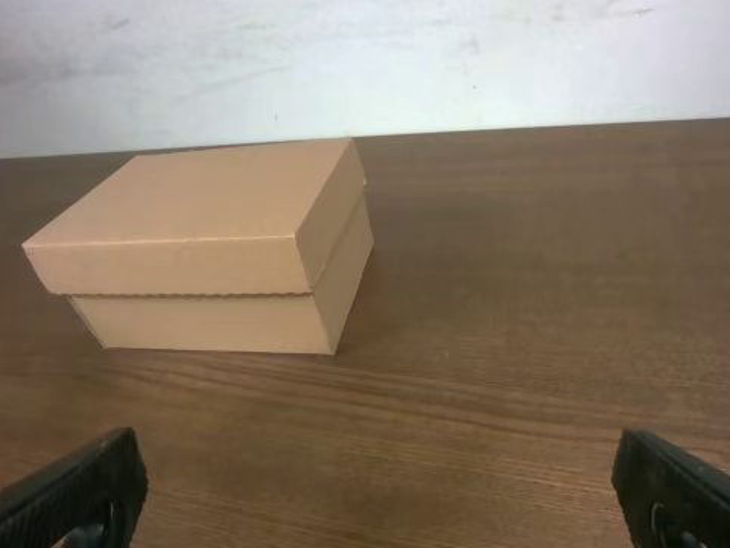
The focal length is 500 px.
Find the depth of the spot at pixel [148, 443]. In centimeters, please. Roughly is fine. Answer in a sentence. The estimated depth of the spot at pixel [148, 443] from the camera is 31 cm.
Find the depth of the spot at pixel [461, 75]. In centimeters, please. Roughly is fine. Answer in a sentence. The estimated depth of the spot at pixel [461, 75] from the camera is 56 cm.
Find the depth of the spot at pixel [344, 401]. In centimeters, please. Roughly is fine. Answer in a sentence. The estimated depth of the spot at pixel [344, 401] from the camera is 31 cm.
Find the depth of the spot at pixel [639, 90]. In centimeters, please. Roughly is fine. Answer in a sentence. The estimated depth of the spot at pixel [639, 90] from the camera is 52 cm.
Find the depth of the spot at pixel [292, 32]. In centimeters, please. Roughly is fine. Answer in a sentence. The estimated depth of the spot at pixel [292, 32] from the camera is 59 cm.
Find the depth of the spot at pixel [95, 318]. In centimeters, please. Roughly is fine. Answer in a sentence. The estimated depth of the spot at pixel [95, 318] from the camera is 37 cm.
